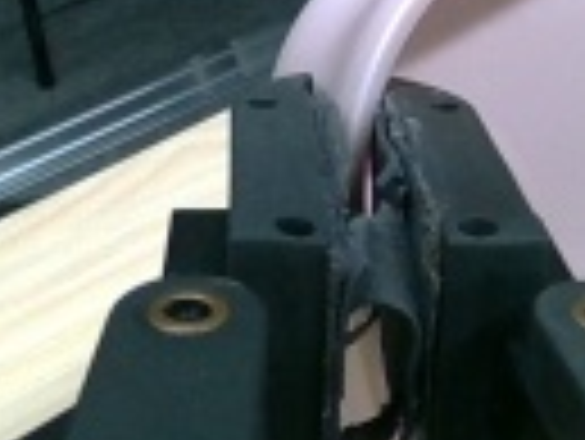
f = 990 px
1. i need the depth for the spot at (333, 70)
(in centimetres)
12 centimetres or so.
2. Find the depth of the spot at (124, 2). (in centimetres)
153 centimetres from the camera.
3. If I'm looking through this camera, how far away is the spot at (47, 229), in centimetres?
It's roughly 43 centimetres from the lens.
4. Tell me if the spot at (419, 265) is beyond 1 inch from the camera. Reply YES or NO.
YES
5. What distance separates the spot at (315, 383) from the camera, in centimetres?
It's roughly 8 centimetres from the lens.
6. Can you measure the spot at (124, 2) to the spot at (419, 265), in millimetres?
I get 1510 millimetres.
